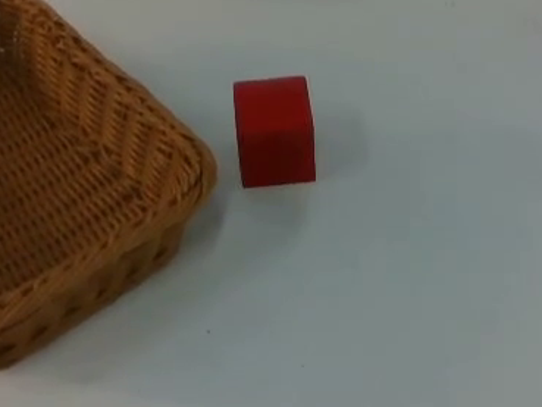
how far apart the point at [357, 78] and the point at [184, 143]
(in centimetres)
Straight line: 18.3 centimeters.
How far is it from the point at [96, 72] over to the point at [510, 157]? (in centimetres)
Around 27.2 centimeters, point to point.
Let me know whether the point at [260, 257] is farther from the camera than 90 centimeters. True or false?
false
Need depth of the point at [444, 344] from the camera. (in centimetres)
I'd say 49.1 centimeters.
In terms of depth, which comes first from the camera: the point at [184, 143] or the point at [357, 78]?
The point at [184, 143] is the nearer one.
